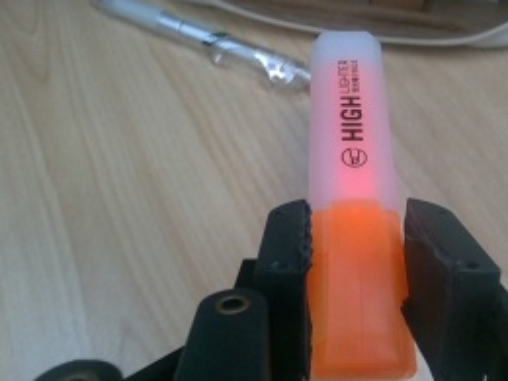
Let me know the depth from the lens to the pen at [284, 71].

20.0 cm or so.

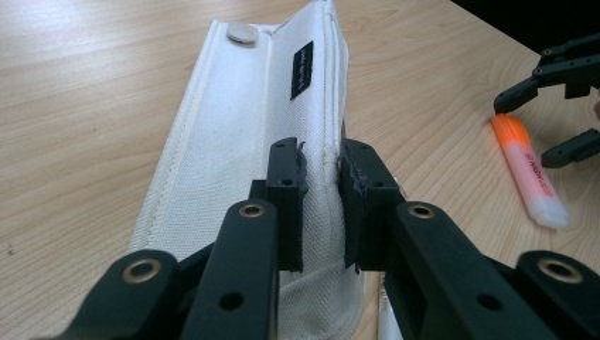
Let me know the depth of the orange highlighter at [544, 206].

23.5 cm or so.

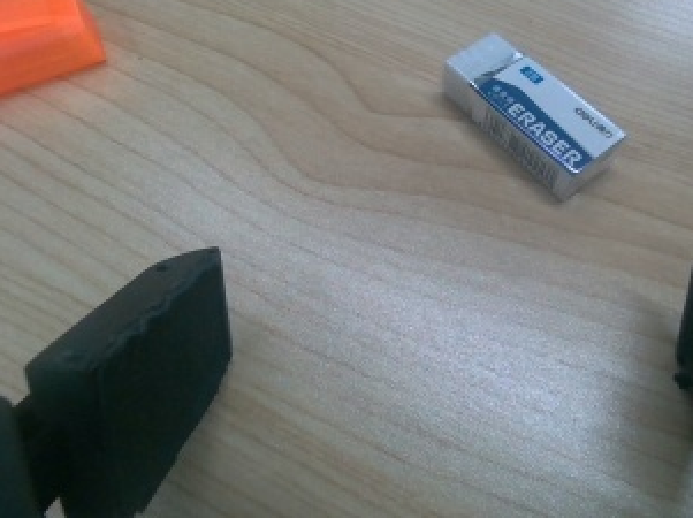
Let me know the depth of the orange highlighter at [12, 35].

12.3 cm or so.

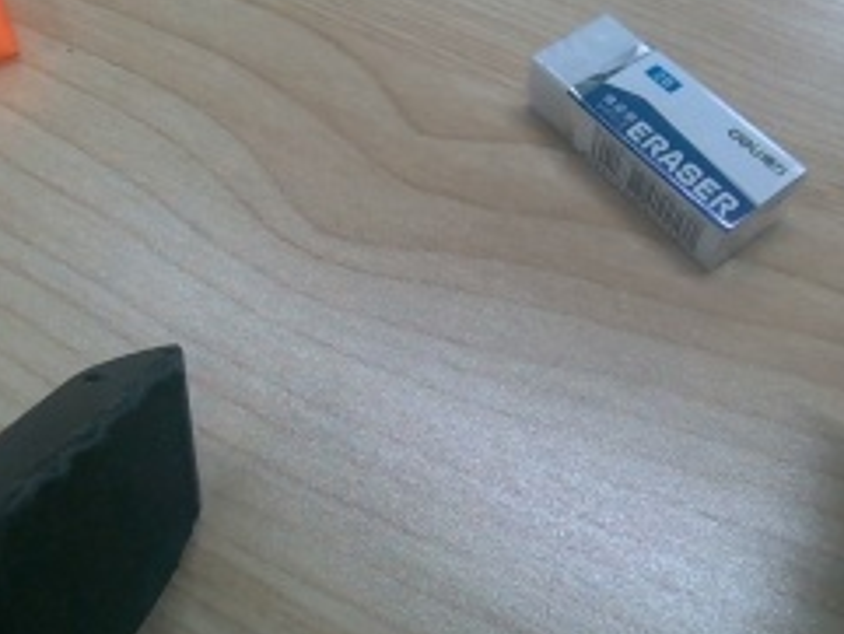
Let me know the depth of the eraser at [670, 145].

11.3 cm or so.

